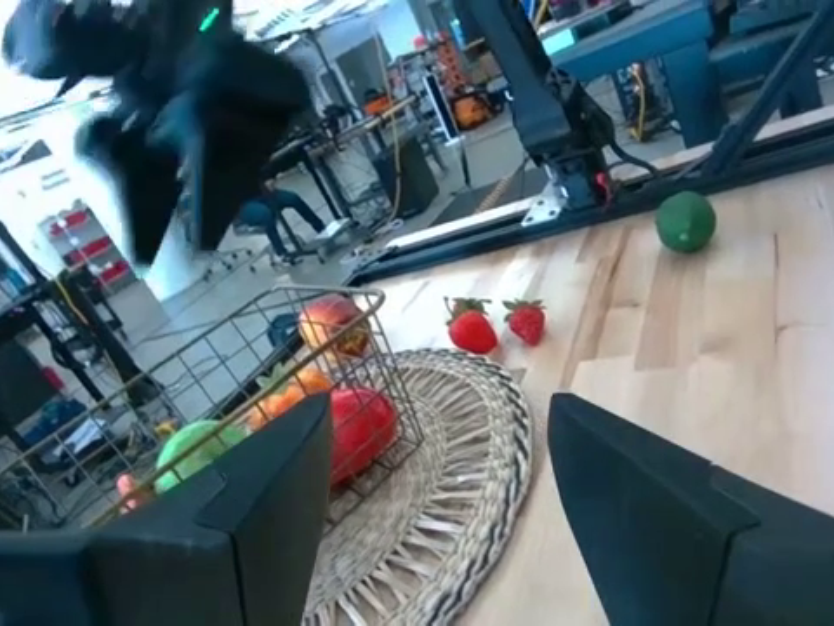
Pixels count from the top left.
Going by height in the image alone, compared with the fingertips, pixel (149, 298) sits higher.
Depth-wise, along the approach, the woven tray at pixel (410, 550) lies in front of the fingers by 17.6 cm.
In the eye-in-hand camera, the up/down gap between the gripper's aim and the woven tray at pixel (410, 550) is 19.2 cm down.
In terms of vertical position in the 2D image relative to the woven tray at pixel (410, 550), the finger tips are further up.
